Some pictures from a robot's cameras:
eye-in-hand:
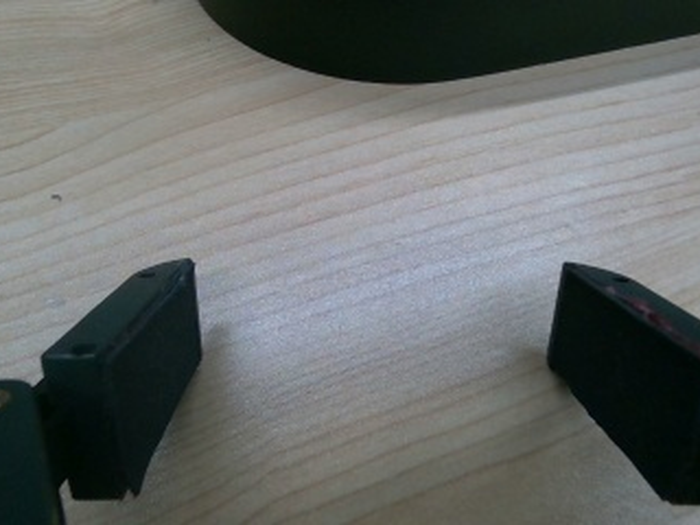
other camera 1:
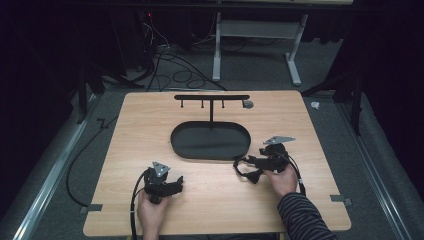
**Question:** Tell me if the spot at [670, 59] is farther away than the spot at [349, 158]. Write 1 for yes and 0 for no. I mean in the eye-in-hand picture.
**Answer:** 1

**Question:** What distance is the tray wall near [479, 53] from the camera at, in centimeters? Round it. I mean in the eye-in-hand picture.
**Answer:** 14cm.

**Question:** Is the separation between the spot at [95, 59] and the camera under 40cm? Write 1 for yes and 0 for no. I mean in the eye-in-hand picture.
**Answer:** 1

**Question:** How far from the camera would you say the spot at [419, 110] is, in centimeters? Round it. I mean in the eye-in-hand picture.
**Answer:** The spot at [419, 110] sits about 14cm away.

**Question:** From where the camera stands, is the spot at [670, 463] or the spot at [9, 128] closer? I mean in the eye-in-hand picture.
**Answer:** The spot at [670, 463] is nearer.

